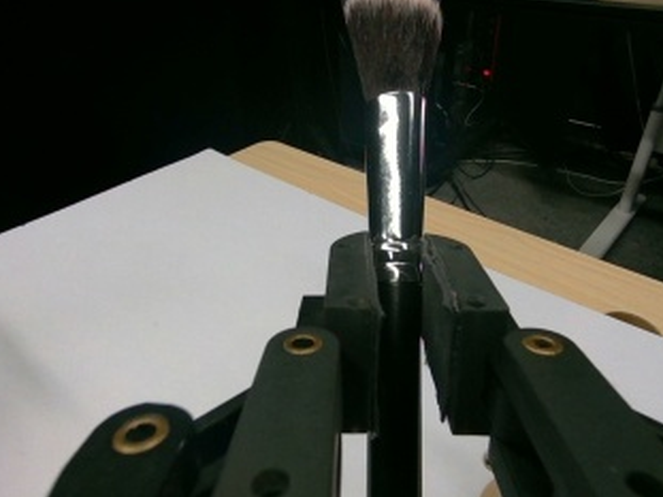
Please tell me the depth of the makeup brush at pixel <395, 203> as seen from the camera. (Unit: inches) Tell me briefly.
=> About 3.6 inches.
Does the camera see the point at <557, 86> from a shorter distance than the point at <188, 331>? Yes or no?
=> No.
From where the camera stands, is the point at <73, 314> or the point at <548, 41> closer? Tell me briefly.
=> The point at <73, 314>, it seems.
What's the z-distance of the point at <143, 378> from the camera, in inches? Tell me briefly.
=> 13.5 inches, roughly.
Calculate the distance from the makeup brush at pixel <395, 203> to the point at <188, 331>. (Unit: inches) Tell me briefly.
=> Looks like 12.7 inches.
